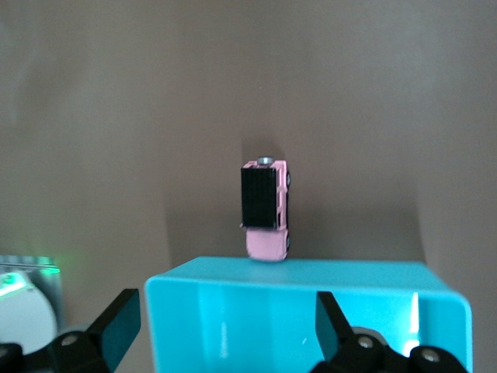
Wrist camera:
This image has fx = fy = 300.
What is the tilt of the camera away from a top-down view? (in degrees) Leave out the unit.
19
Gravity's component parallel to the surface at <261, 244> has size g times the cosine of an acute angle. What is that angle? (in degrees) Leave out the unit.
85
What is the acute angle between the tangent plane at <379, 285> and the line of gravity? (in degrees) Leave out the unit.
4
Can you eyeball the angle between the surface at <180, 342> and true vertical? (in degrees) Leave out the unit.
4
